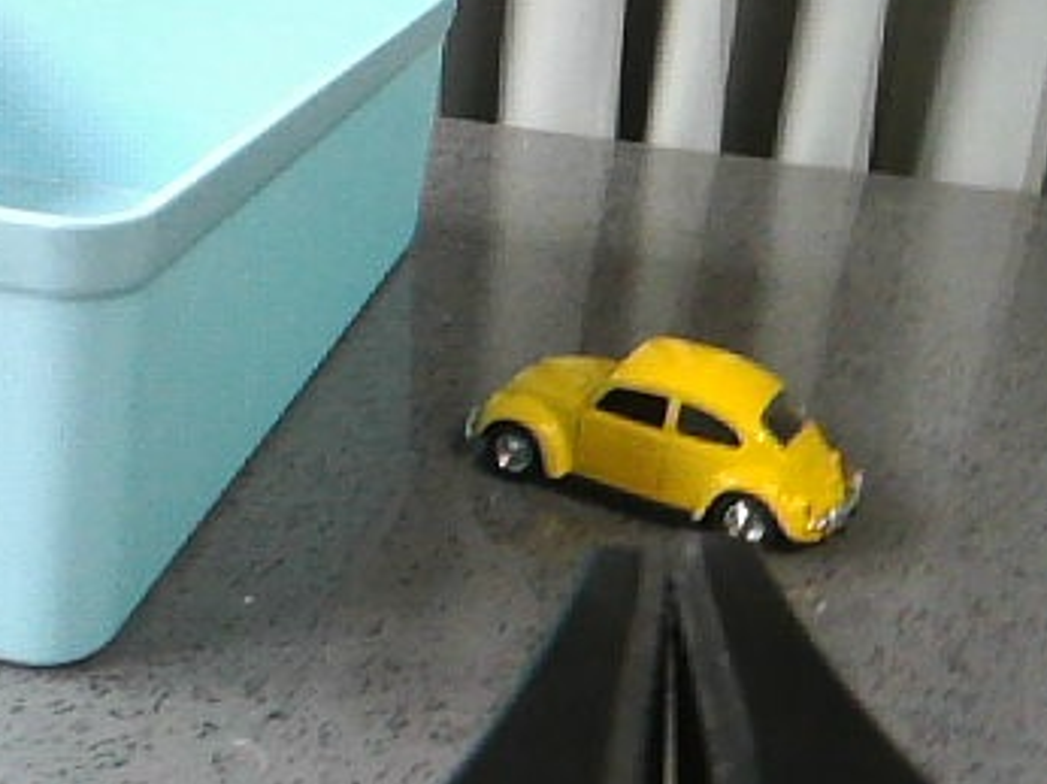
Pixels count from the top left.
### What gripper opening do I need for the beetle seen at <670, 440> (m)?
0.047 m

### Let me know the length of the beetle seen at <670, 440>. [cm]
10.7 cm

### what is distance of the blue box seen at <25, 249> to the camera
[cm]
27.3 cm

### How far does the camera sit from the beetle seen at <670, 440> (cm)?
40.5 cm

